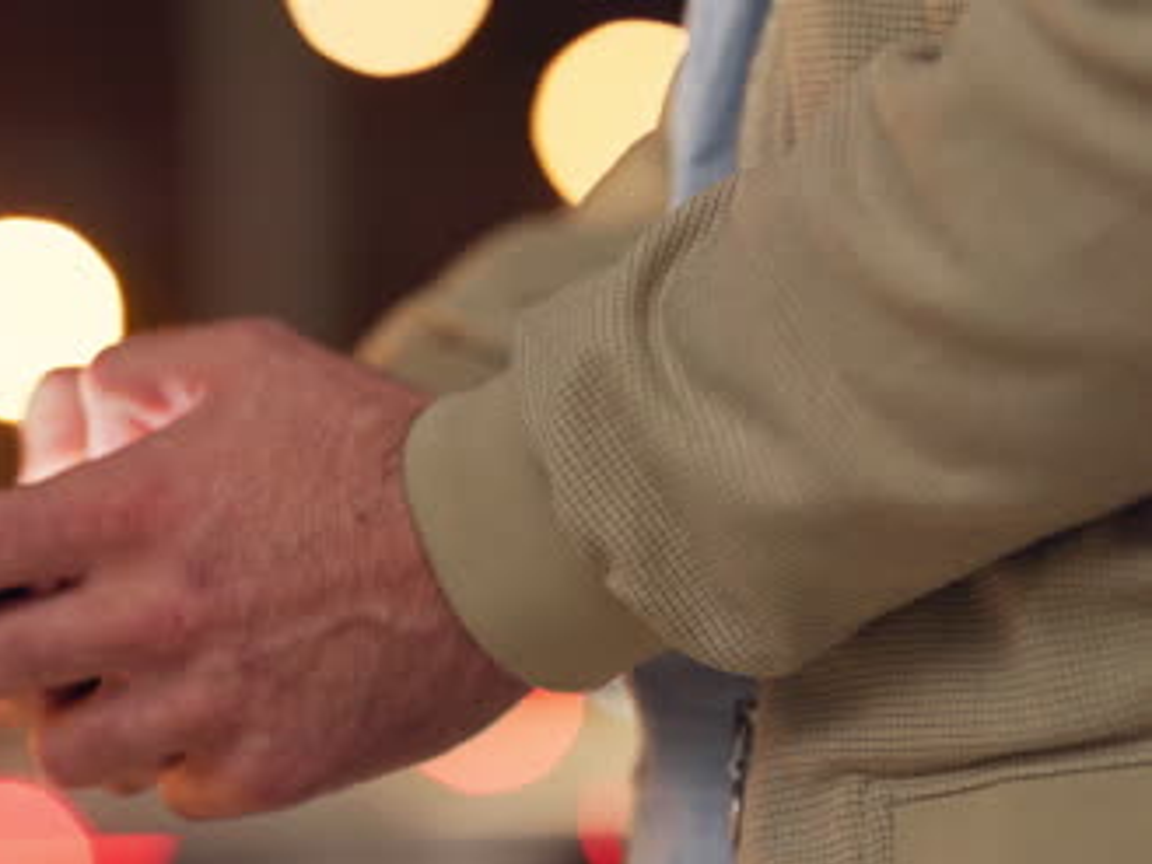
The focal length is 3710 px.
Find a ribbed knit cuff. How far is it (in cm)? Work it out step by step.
Pixel: (512, 547)
Endpoints: (432, 407), (593, 687)
Span in pixels = √((593 - 432)² + (687 - 407)²) = 323 px
Real span ≈ 8.3 cm
Distance = focal length × real span / span in pixels = 3710 × 8.3 / 323 = 95.3 cm
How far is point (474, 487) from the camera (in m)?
0.950
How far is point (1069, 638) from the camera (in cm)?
88.5
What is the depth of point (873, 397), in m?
0.872
